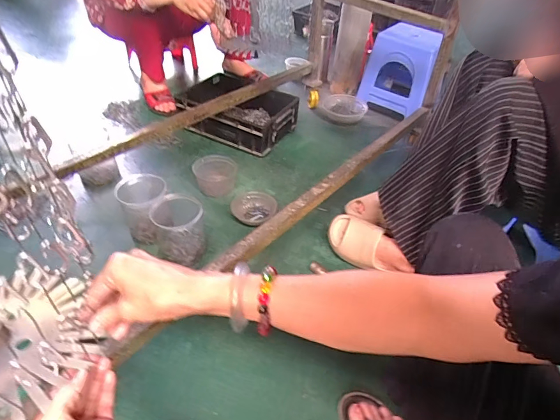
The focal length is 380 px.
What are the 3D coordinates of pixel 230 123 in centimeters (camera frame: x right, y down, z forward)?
(-15.0, -26.6, 118.3)

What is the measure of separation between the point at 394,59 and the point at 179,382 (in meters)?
1.227

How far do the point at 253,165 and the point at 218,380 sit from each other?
0.651 meters

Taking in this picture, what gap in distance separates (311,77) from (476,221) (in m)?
1.092

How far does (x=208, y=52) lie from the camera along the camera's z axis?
1638 millimetres

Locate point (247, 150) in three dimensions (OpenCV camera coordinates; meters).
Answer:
(-0.103, -0.192, 1.249)

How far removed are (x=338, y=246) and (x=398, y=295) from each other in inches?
21.73

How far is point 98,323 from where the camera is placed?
0.385 metres

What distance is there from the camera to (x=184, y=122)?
3.606 ft

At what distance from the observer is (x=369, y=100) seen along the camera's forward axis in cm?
144.5

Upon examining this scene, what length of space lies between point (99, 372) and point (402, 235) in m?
0.593

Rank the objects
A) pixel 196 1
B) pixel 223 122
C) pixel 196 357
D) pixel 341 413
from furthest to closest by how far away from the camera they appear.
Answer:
pixel 223 122, pixel 196 1, pixel 196 357, pixel 341 413

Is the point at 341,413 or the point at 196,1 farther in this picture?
the point at 196,1

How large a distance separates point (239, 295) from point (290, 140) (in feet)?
3.316

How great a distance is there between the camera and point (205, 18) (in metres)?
1.063

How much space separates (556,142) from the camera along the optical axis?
571mm

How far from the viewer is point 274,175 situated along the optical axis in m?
1.144

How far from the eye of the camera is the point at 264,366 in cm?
70.9

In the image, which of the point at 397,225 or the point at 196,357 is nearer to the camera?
the point at 196,357

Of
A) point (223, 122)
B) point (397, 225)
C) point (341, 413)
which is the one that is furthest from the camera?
point (223, 122)

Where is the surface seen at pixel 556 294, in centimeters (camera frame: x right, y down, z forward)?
(18.2, 5.6, 23.3)

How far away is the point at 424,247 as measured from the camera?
480 millimetres

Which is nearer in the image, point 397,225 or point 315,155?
point 397,225
